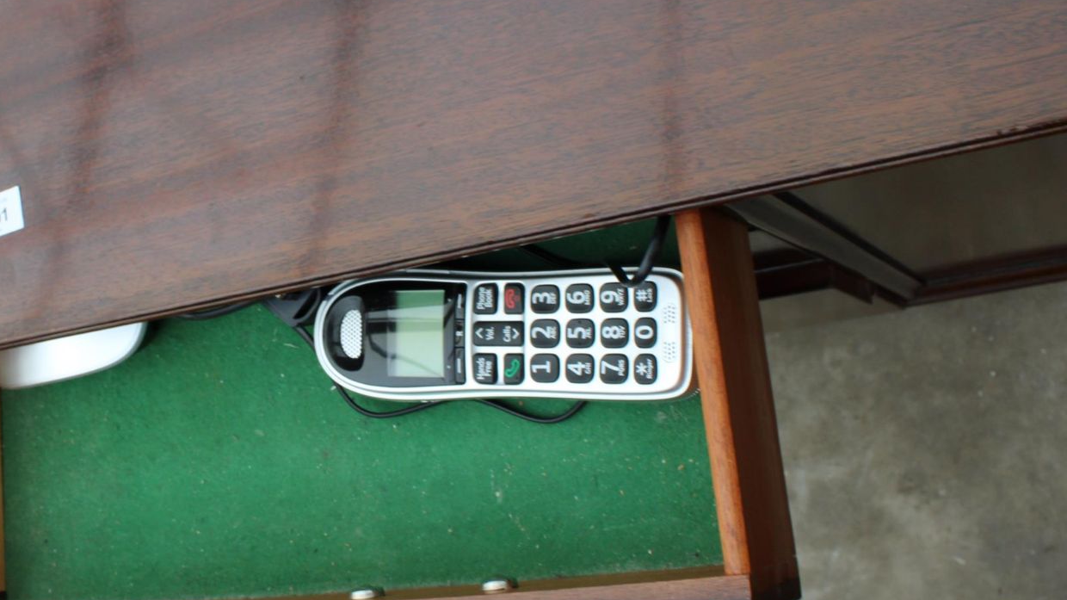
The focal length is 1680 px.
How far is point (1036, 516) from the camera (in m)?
1.06
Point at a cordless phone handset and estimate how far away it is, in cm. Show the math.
Location: (508, 335)
Edge pixels: (313, 335), (690, 338)
Span in pixels = √((690 − 313)² + (338 − 335)²) = 377 px
True span ≈ 15.9 cm
Depth = focal length × true span ÷ span in pixels = 1680 × 15.9 ÷ 377 = 70.9 cm
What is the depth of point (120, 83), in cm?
68.9
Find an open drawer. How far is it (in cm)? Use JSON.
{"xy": [223, 508], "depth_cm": 80.3}
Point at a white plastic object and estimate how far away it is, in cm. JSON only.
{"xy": [65, 356], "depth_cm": 84.5}
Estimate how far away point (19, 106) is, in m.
0.72
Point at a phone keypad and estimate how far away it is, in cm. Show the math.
Location: (575, 330)
Edge pixels: (467, 333), (681, 337)
Span in pixels = √((681 − 467)² + (337 − 333)²) = 214 px
True span ≈ 8.8 cm
Depth = focal length × true span ÷ span in pixels = 1680 × 8.8 ÷ 214 = 69.1 cm
